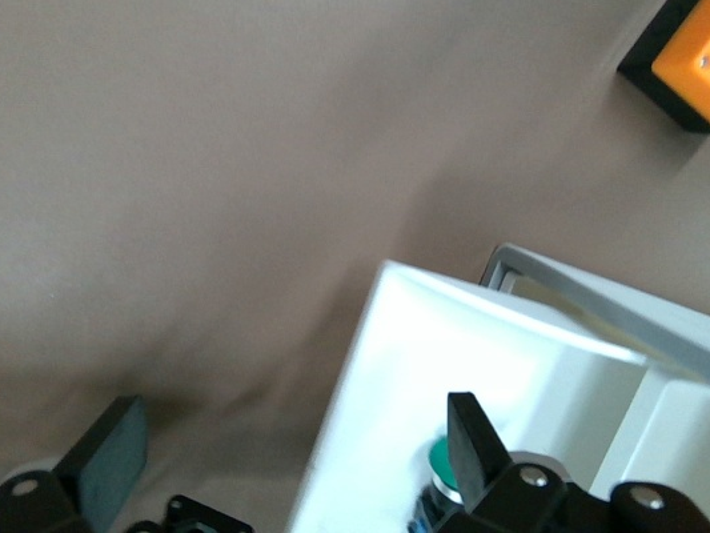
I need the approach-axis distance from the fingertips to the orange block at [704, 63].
13.4 centimetres ahead.
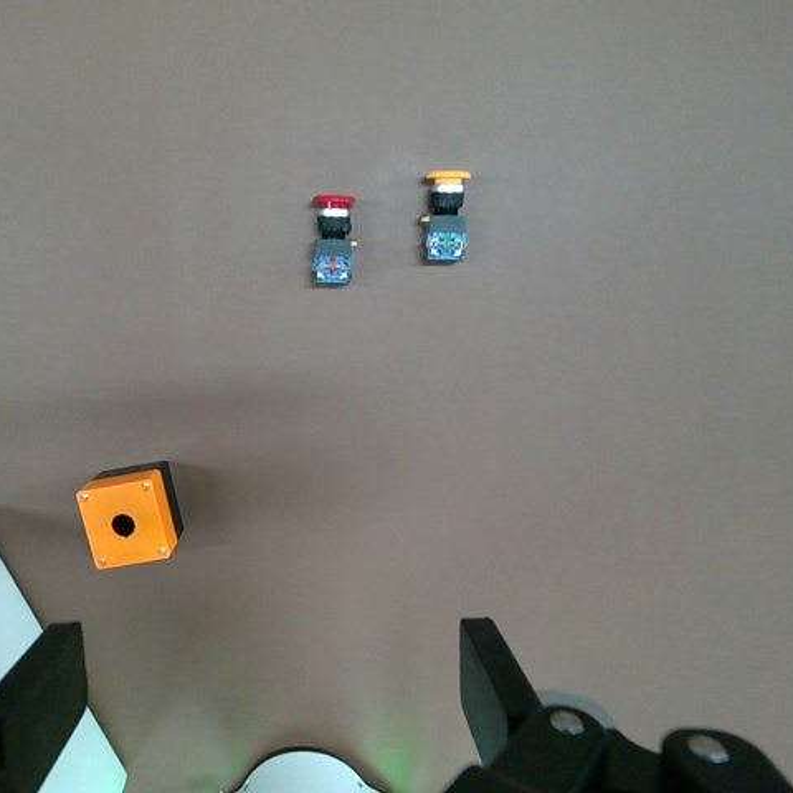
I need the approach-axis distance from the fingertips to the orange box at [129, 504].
40.8 centimetres ahead.
